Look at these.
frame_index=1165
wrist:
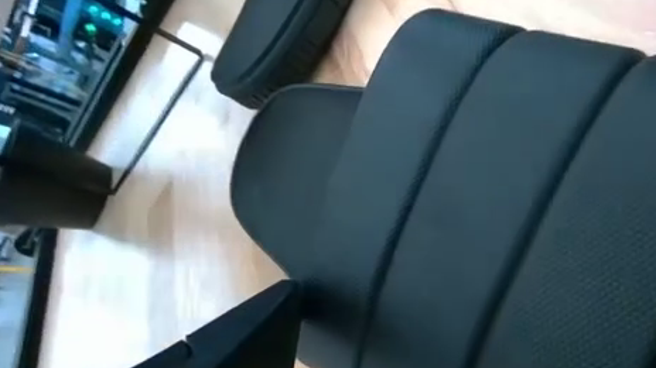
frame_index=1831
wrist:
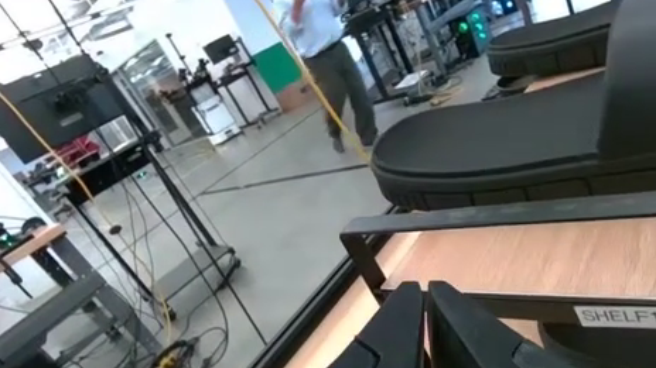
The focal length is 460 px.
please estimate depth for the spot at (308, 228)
2647 mm or so.
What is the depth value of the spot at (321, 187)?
The depth is 3148 mm.
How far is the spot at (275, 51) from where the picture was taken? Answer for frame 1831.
Roughly 5537 mm from the viewpoint.
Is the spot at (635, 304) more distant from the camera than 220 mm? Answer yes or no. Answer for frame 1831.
no
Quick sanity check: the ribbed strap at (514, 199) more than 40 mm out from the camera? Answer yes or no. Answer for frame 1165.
yes
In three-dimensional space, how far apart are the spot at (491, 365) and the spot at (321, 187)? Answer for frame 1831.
Best guess: 3088 mm.
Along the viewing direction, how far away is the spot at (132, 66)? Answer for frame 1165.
Around 668 mm.
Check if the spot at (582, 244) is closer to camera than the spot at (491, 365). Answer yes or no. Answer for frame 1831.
no
